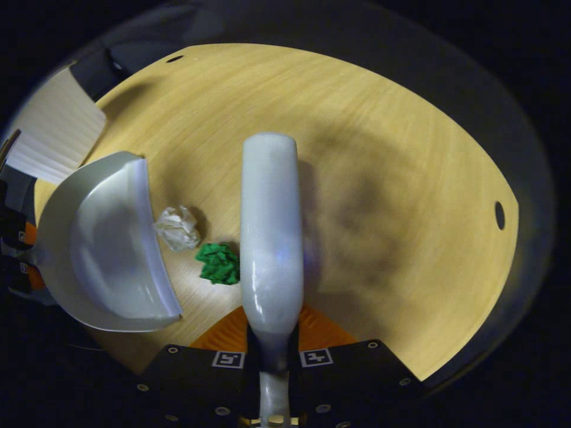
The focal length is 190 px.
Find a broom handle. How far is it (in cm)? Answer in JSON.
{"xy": [270, 226], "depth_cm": 10.0}
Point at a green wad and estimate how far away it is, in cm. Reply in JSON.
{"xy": [219, 263], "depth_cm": 14.2}
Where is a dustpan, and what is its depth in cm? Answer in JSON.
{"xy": [104, 244], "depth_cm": 17.2}
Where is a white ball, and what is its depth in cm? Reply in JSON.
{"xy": [178, 227], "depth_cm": 15.4}
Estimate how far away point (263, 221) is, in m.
0.101
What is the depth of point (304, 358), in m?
0.060
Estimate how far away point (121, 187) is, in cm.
18.2
